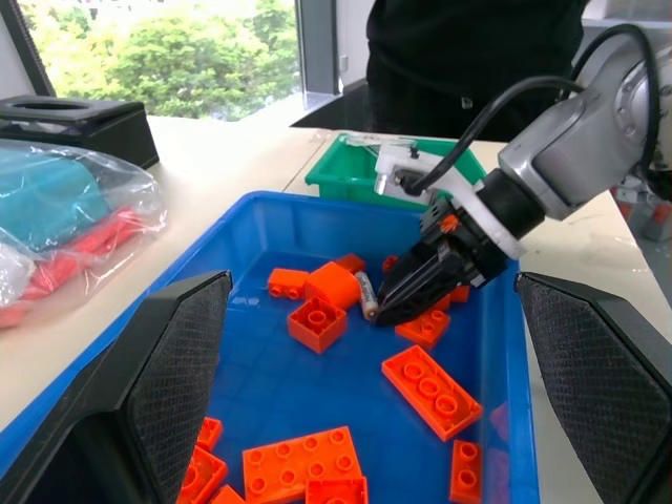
Given the location of the green bin at 343,181, what camera-frame translation (left/right, up/down, forward/back) would bring the larger orange block at 433,393 to it? Answer: left: 0.049 metres, up: 0.145 metres, forward: 0.130 metres
is a 0.065 metres opening between the fingers too small for the larger orange block at 433,393? Write 1 for yes and 0 for no. Answer: 0
